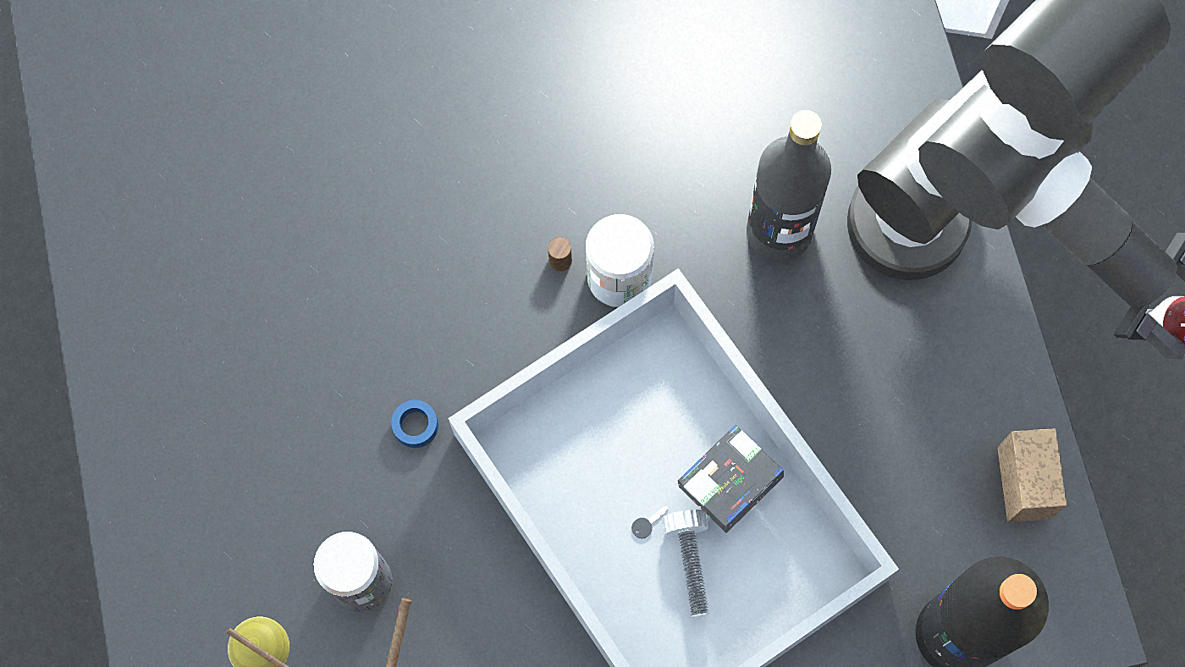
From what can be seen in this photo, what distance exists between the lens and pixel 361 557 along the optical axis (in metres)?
1.788

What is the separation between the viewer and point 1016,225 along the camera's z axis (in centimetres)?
297.2

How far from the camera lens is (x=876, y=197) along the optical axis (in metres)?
1.867

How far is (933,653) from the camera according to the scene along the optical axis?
182.0 centimetres

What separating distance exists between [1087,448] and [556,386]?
1.240 metres

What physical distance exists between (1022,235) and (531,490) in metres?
1.350

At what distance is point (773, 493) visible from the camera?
192.2cm

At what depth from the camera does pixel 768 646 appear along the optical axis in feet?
5.913

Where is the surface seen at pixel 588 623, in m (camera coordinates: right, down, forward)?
(-0.004, 0.299, 1.812)

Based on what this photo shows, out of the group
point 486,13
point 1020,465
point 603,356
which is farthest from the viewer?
point 486,13

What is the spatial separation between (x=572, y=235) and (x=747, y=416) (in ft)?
0.951

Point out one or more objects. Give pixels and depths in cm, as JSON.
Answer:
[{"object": "bottle", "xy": [983, 614], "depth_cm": 162.3}]

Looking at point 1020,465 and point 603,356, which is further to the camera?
point 603,356

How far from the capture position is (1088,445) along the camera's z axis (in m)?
2.860

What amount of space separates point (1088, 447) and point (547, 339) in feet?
4.072

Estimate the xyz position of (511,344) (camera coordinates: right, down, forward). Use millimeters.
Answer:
(-91, 13, 1979)

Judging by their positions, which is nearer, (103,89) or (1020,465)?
(1020,465)

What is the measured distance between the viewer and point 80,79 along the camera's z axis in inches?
81.96
